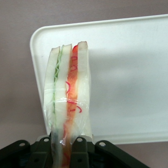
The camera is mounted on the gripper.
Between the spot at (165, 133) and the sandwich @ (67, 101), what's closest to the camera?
Of the spot at (165, 133) and the sandwich @ (67, 101), nearest the camera position is the sandwich @ (67, 101).

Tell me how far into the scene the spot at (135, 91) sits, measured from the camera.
The distance between the lens and the spot at (135, 91) is 28.7 centimeters.

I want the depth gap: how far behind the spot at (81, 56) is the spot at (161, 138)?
The range offset of the spot at (161, 138) beyond the spot at (81, 56) is 16.9 centimeters.

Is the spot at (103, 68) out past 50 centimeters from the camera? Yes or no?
No.

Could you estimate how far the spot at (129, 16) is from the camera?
Looking through the camera, the spot at (129, 16) is about 24.3 centimeters away.

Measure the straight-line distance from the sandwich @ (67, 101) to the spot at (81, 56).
The segment joining the sandwich @ (67, 101) and the spot at (81, 56) has a length of 5.8 centimeters.

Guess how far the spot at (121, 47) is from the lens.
From where the picture was taken, the spot at (121, 47) is about 25.8 centimeters away.

